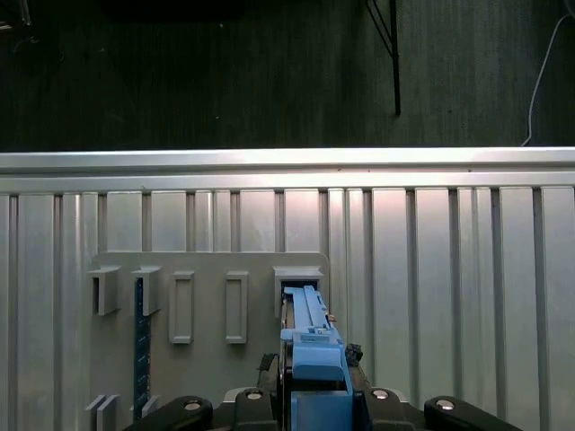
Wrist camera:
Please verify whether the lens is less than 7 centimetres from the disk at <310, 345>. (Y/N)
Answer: N
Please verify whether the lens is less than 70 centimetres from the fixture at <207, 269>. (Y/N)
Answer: Y
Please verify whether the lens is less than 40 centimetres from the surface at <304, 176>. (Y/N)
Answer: Y
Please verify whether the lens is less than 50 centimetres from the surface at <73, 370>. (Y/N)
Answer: Y
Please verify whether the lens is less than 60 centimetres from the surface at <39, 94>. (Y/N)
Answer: N
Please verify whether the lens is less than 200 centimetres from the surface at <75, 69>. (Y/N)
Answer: Y
